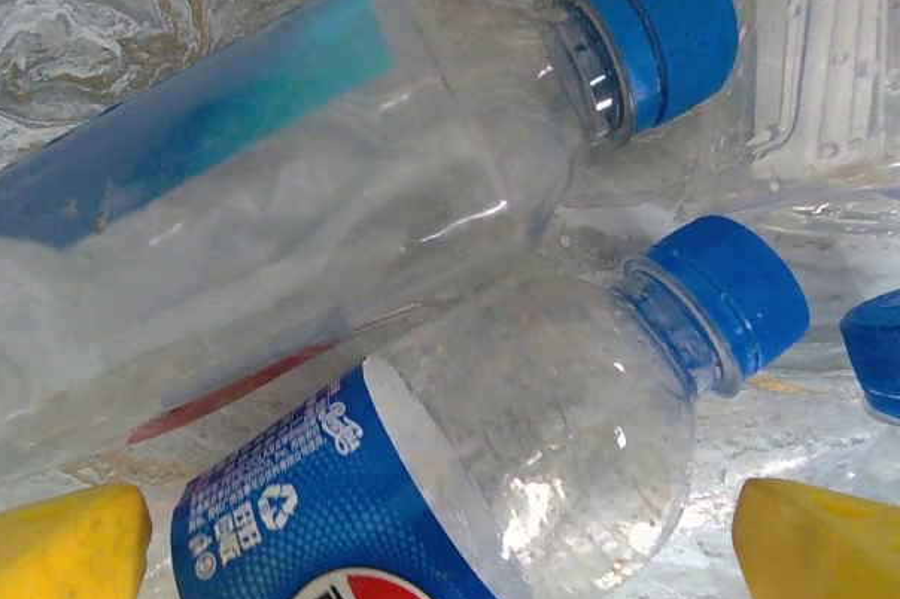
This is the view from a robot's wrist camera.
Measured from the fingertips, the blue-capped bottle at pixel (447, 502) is 1.0 centimeters away.
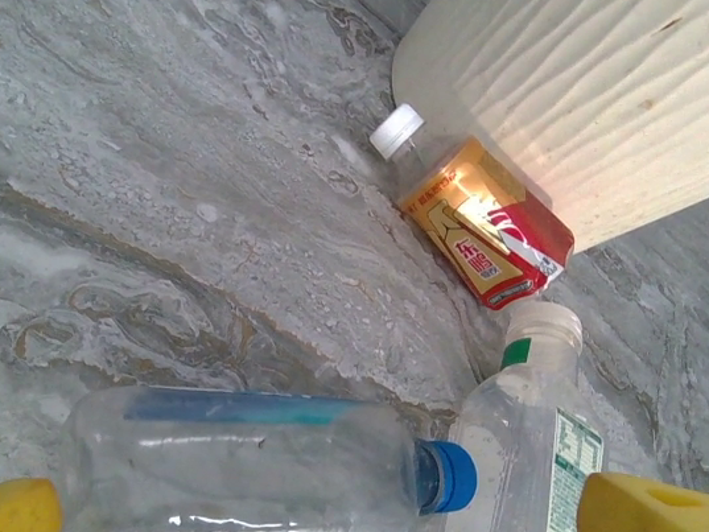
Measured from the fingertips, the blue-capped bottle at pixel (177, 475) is 7.3 centimeters away.
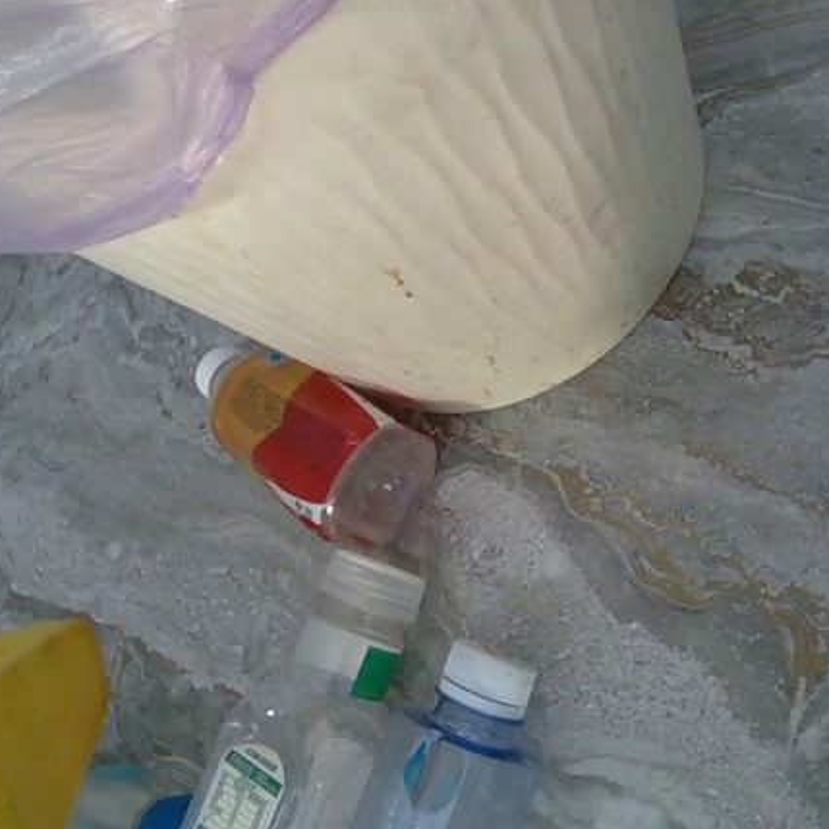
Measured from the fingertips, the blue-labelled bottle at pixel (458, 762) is 17.5 centimeters away.
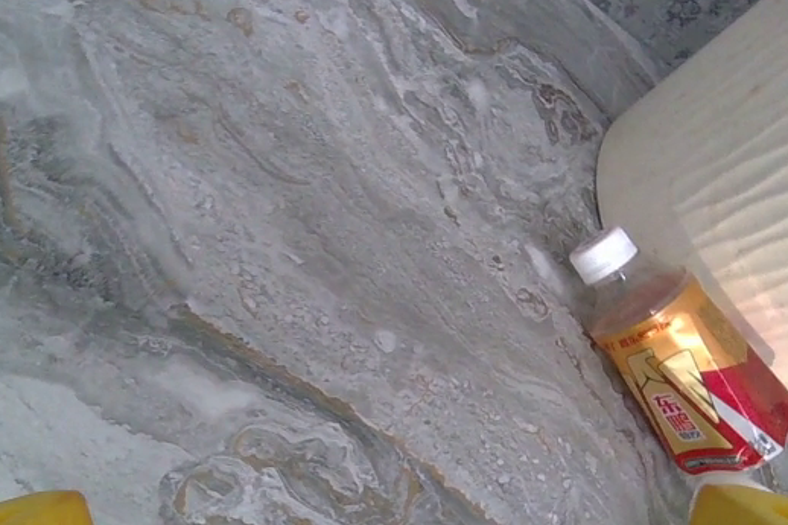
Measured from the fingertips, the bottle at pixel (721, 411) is 24.8 centimeters away.
